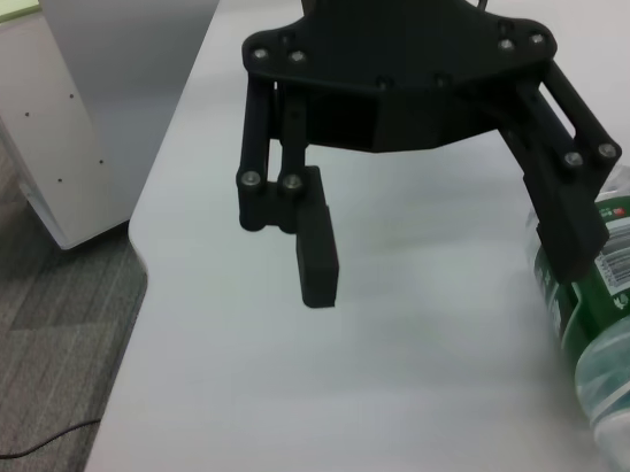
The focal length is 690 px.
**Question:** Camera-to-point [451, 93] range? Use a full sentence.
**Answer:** Looking through the camera, point [451, 93] is about 0.193 meters away.

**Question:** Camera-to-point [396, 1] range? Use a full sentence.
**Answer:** Looking through the camera, point [396, 1] is about 0.206 meters away.

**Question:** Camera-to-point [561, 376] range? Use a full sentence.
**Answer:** Looking through the camera, point [561, 376] is about 0.269 meters away.

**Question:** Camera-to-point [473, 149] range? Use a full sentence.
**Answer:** Looking through the camera, point [473, 149] is about 0.399 meters away.

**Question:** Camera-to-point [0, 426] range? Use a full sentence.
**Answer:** Looking through the camera, point [0, 426] is about 1.329 meters away.

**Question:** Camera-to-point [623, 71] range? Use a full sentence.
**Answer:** Looking through the camera, point [623, 71] is about 0.438 meters away.

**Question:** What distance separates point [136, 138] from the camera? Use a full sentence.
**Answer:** The range from the camera to point [136, 138] is 0.827 meters.

